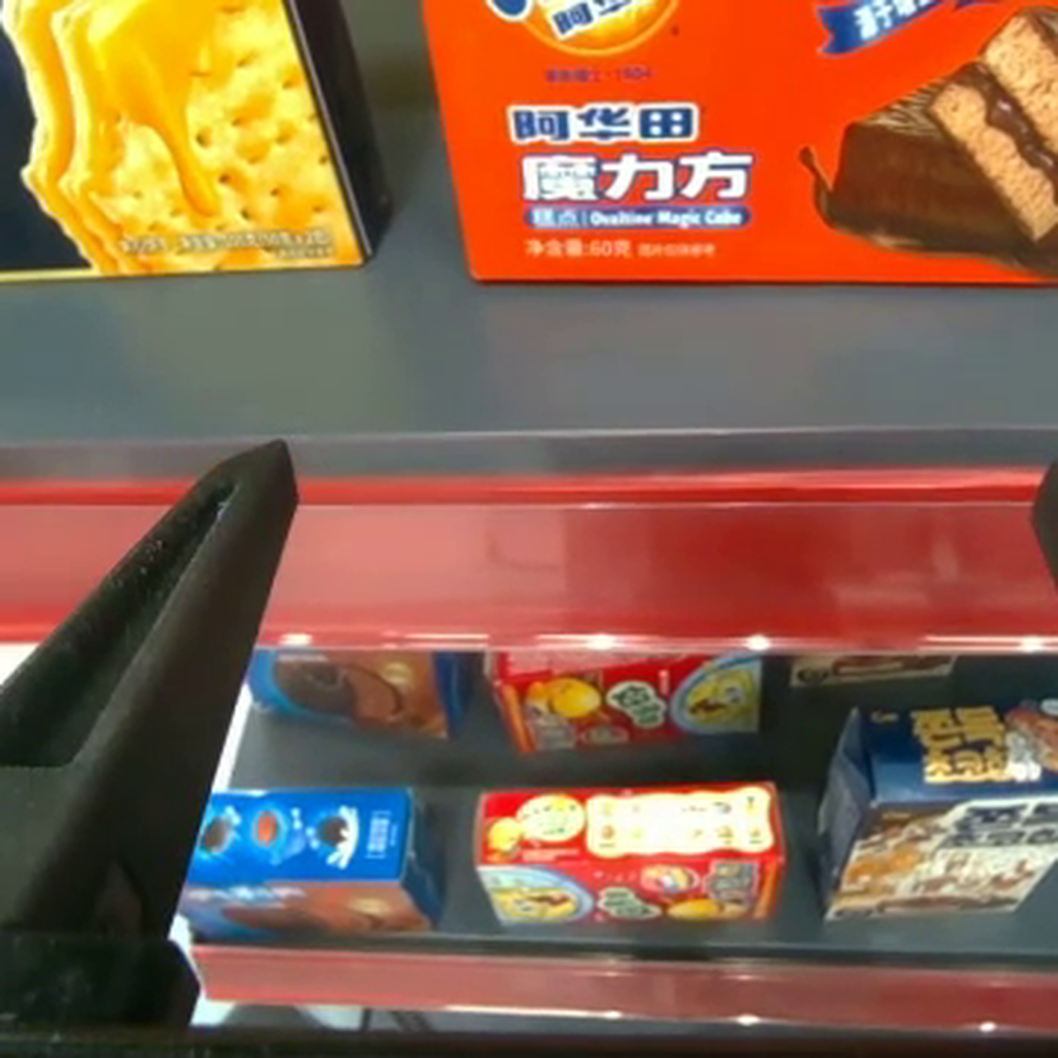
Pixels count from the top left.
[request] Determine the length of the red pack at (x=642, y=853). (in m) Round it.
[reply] 0.15 meters.
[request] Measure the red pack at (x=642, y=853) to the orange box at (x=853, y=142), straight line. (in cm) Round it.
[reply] 35 centimeters.
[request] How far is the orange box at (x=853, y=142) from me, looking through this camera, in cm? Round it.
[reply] 21 centimeters.
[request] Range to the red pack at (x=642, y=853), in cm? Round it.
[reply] 47 centimeters.
